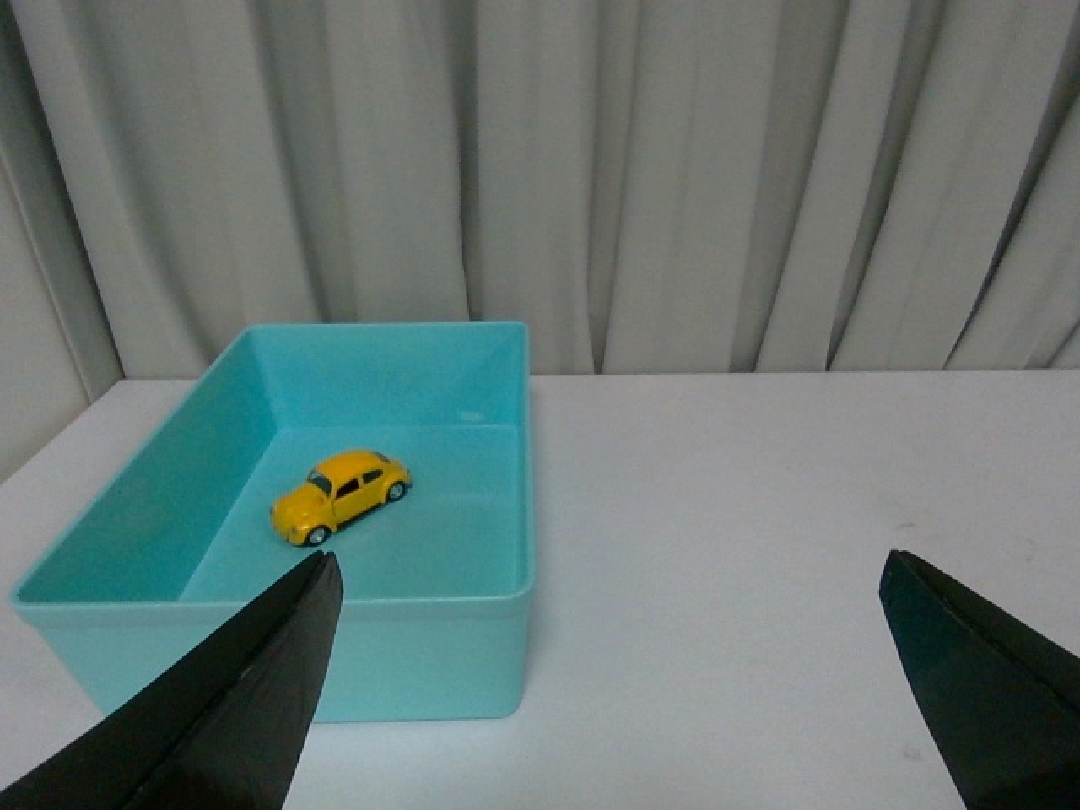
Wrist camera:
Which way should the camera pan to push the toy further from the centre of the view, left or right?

right

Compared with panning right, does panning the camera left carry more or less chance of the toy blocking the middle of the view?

more

